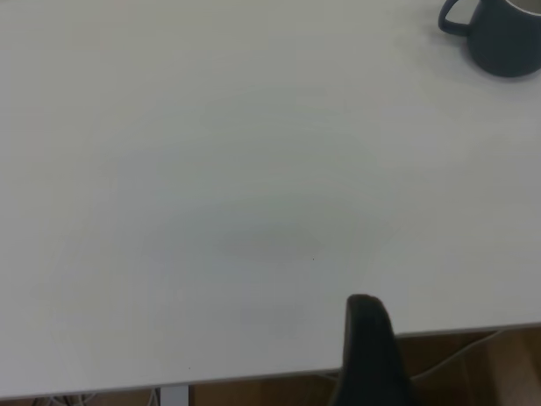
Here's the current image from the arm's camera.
Input: Point (53,76) vs point (20,337): is the first one farther from the camera?
A: No B: Yes
Output: B
Input: So how far away from us is point (294,34) in this picture?
A: 104 cm B: 60 cm
Output: B
Input: Which one is farther, camera-wise: point (321,57) or point (294,305)?
A: point (294,305) B: point (321,57)
Output: B
Input: Could you estimate how far point (131,155) is from the camera?
A: 116 cm B: 54 cm C: 250 cm D: 538 cm
Output: B
Input: Check whether the distance from the camera to point (82,42) is below 140 cm.
A: Yes B: No
Output: A
Input: how far is it point (82,42) to point (53,76)
A: 5 cm B: 3 cm
Output: A
